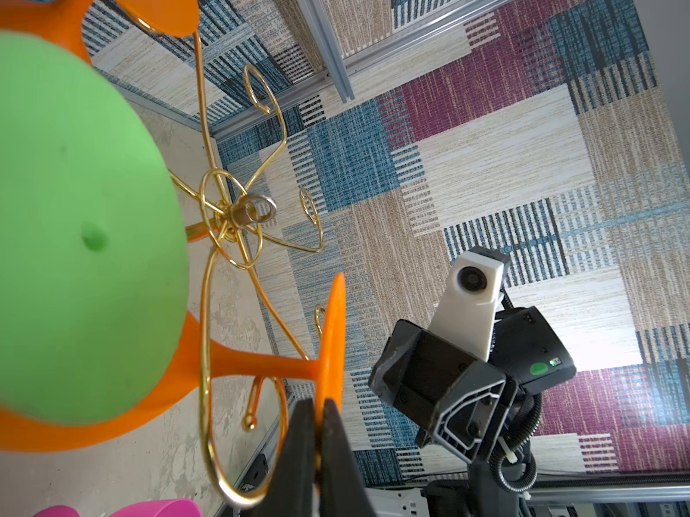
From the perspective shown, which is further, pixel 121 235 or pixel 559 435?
pixel 559 435

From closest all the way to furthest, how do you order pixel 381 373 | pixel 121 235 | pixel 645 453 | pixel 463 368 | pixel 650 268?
pixel 121 235, pixel 381 373, pixel 463 368, pixel 650 268, pixel 645 453

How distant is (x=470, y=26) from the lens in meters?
0.658

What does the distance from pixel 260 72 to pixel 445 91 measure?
423mm

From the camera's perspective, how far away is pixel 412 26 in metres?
0.649

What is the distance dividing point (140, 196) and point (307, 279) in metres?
0.724

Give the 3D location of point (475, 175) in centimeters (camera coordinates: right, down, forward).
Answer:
(28.9, -17.8, 68.4)

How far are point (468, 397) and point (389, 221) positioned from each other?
55.6 centimetres

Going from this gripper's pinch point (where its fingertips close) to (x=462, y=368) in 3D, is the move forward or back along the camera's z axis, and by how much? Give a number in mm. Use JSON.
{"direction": "forward", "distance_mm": 150}

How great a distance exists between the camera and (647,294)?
65.0cm

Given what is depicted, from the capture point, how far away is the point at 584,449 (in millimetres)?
720

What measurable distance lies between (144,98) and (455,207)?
2.310ft

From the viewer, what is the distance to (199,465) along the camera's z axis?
471mm

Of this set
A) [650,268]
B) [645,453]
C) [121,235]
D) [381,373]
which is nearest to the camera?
[121,235]

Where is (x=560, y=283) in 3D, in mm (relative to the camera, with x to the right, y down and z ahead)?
(458, 48, 676)

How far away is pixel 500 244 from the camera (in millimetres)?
689

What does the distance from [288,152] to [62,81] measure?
0.749 meters

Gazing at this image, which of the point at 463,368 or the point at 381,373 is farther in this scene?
the point at 463,368

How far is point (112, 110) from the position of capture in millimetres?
72

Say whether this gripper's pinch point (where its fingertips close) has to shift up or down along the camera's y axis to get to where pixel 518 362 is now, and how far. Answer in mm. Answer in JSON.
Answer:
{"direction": "down", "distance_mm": 44}

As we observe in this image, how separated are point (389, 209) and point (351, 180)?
0.391 feet

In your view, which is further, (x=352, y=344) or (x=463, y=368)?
(x=352, y=344)

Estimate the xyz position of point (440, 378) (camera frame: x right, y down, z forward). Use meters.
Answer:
(0.077, 0.092, 0.252)

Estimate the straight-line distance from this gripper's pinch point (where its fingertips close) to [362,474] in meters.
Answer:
0.890

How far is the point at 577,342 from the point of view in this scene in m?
0.687

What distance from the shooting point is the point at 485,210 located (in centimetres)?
68.7

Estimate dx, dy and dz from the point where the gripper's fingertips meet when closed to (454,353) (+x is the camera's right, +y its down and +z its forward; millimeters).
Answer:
(98, 23, 153)
